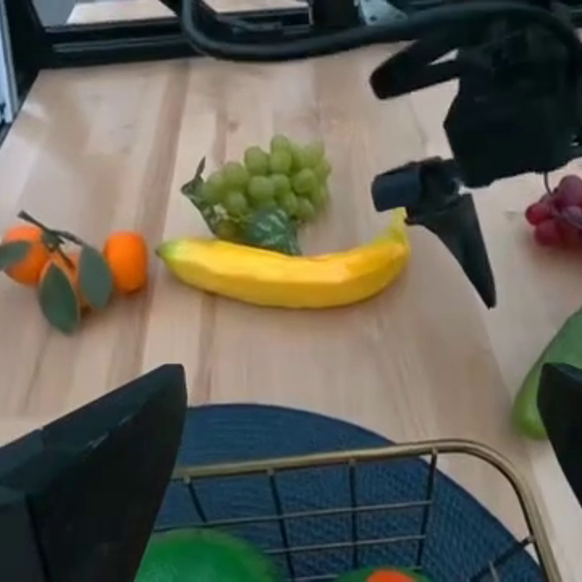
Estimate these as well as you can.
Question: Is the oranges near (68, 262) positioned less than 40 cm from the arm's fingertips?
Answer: yes

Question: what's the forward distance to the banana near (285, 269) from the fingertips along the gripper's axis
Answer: 0.244 m

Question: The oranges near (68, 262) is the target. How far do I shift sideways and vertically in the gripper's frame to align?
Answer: left by 0.180 m, down by 0.051 m

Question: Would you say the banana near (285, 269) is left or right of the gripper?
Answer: left

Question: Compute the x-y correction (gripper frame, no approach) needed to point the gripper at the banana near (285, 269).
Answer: left by 0.029 m, down by 0.055 m

